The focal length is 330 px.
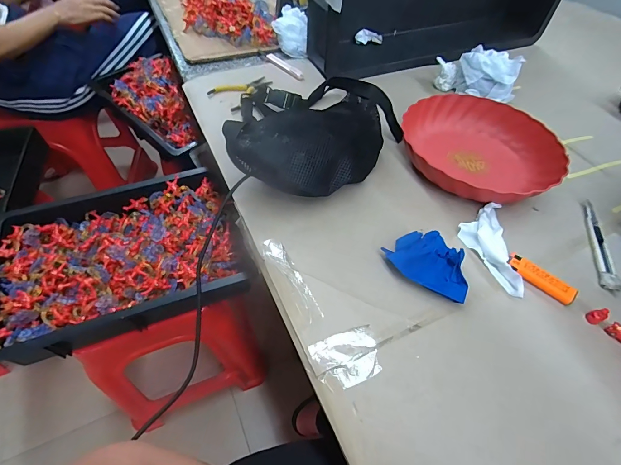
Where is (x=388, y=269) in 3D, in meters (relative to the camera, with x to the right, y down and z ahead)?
(0.099, 0.048, 0.423)

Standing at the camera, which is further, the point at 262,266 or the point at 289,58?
the point at 289,58

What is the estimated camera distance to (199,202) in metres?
0.74

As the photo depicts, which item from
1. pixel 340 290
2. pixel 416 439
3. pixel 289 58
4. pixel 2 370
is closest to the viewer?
pixel 416 439

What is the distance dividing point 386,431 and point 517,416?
133 mm

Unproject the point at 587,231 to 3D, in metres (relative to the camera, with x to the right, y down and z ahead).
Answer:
(0.389, -0.001, 0.468)

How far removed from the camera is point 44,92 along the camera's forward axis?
88.9cm

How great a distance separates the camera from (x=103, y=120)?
1.47 m

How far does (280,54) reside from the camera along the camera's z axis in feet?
2.49

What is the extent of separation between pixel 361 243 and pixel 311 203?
97 mm

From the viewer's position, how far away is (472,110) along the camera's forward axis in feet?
2.00

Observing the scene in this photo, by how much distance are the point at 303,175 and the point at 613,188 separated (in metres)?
0.50

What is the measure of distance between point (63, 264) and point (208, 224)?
0.889ft

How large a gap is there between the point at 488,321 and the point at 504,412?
0.307ft

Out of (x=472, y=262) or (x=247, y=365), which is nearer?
(x=472, y=262)

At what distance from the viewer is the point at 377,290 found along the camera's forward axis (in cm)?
40.8

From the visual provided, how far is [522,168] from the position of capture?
0.55 metres

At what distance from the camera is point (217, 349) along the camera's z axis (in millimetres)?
743

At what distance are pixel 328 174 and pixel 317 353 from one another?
0.748 ft

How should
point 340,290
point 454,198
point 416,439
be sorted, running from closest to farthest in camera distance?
1. point 416,439
2. point 340,290
3. point 454,198

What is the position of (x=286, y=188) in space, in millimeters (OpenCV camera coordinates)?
(-32, -58, 444)

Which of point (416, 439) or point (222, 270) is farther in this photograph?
point (222, 270)

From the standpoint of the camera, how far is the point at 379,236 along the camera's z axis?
1.491ft
